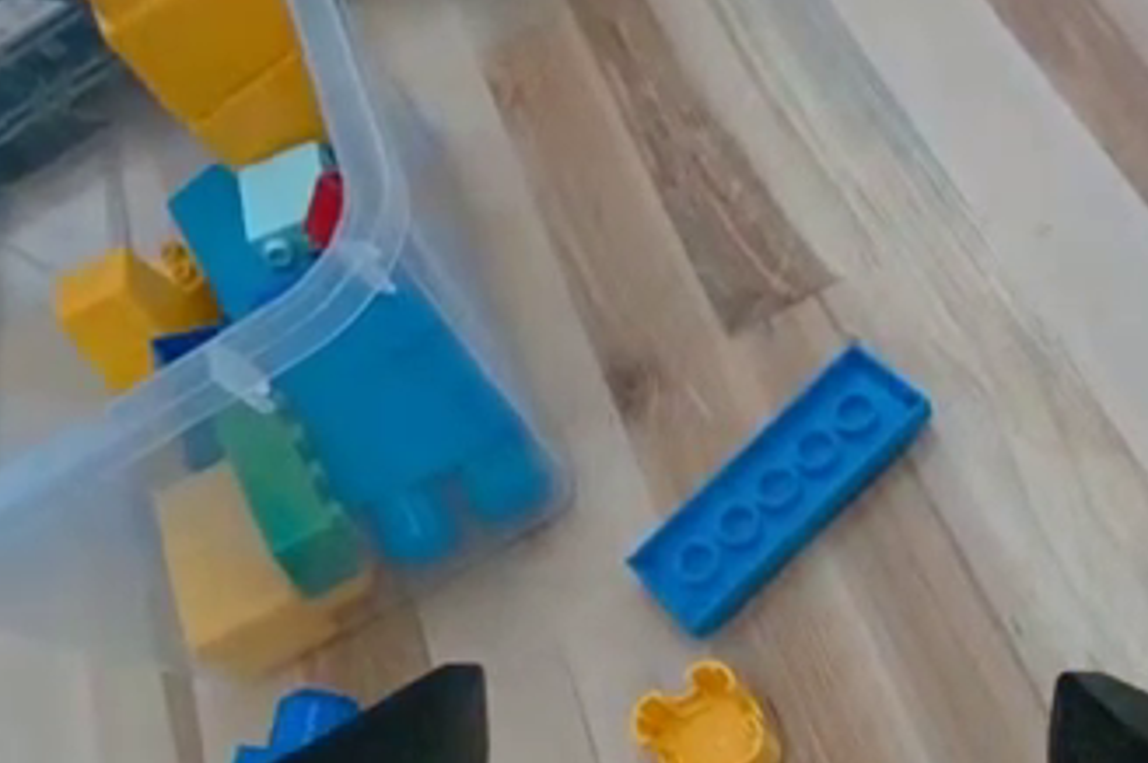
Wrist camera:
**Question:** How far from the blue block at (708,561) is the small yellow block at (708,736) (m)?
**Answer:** 0.052

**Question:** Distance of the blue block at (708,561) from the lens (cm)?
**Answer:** 33.8

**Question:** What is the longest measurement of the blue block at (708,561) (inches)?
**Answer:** 3.8

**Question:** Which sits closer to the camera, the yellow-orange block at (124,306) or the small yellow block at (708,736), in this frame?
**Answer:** small yellow block

